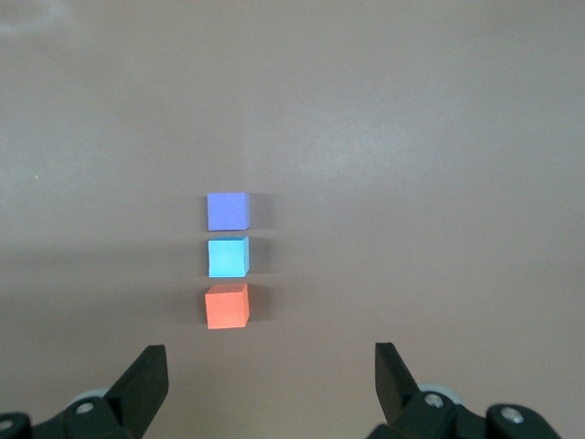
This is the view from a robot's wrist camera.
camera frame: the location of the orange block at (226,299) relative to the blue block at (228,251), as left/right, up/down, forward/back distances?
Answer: Left by 0.5 centimetres, down by 8.1 centimetres, forward by 0.1 centimetres
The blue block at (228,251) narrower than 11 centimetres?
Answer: Yes
